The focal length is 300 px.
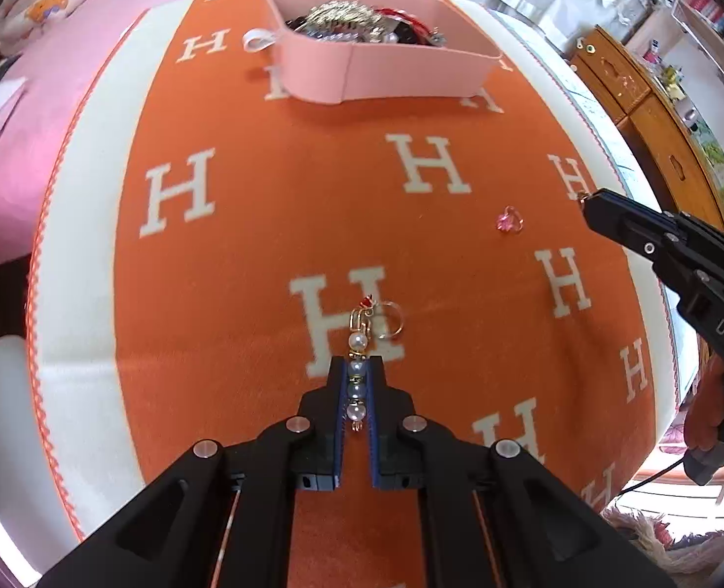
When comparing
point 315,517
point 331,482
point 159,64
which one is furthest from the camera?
point 159,64

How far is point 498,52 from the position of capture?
0.559 feet

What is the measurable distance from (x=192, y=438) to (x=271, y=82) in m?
0.225

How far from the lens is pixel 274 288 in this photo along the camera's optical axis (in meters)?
0.137

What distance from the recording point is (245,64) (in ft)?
0.569

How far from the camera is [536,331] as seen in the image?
6.24 inches

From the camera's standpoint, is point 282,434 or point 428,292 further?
point 428,292

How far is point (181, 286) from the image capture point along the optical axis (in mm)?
128

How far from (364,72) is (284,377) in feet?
0.596

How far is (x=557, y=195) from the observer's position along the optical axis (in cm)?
19.5

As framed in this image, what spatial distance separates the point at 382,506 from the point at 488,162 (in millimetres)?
219

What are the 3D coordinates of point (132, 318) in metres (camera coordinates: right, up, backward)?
(-0.113, -0.014, -0.119)

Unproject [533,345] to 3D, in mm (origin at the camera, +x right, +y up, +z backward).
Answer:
(100, -31, -156)

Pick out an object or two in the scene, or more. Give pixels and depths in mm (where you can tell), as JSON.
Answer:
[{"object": "pink box", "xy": [366, 70], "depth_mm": 153}, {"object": "white ring", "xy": [256, 38]}, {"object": "pearl hair clip", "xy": [357, 391], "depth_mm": 117}, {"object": "wooden cabinet", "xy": [661, 134]}]

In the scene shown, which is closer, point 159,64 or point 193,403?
point 193,403

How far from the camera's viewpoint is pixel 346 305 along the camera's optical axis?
0.464 feet

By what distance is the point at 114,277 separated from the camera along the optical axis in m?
0.121

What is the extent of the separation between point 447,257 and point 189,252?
134 millimetres
